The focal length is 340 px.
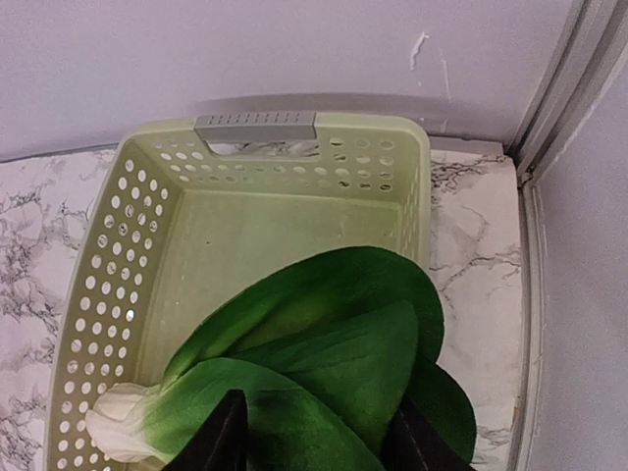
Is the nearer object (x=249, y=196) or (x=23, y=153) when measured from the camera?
(x=249, y=196)

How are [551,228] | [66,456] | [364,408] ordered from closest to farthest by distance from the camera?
[364,408], [66,456], [551,228]

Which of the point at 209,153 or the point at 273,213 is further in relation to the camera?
the point at 273,213

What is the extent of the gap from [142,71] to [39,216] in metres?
0.243

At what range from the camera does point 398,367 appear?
0.087 metres

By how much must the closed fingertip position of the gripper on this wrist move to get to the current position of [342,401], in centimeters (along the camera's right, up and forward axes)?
(0.9, 0.7, -1.1)

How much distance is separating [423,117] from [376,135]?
0.333 feet

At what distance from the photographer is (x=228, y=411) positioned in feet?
0.257

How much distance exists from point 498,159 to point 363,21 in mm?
155

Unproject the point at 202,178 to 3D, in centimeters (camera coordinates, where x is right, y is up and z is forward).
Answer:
(-8.3, 4.5, 26.3)

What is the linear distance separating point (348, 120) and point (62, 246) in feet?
1.066

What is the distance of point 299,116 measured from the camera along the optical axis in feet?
0.625

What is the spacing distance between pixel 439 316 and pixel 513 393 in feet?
0.414

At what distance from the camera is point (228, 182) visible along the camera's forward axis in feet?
0.859

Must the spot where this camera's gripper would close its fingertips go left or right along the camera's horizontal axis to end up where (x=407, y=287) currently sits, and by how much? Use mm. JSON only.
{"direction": "right", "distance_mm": 39}

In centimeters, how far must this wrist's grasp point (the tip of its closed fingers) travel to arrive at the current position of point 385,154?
15.1

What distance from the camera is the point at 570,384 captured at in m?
0.173

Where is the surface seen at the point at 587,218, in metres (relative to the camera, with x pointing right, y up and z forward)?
(0.199, 0.011, 0.182)

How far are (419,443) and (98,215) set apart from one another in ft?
0.732

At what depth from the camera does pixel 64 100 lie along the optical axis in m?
0.285

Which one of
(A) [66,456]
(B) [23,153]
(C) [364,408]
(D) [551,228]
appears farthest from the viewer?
(B) [23,153]

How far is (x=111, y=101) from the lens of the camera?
0.285 meters

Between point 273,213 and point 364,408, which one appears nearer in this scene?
point 364,408

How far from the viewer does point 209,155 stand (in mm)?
230

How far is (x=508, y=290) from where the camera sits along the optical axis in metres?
0.208

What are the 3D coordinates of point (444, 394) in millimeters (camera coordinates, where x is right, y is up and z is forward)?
(44, -51, 93)

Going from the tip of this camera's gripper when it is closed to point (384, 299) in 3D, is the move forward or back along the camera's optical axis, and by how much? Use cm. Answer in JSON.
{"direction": "forward", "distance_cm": 3.1}
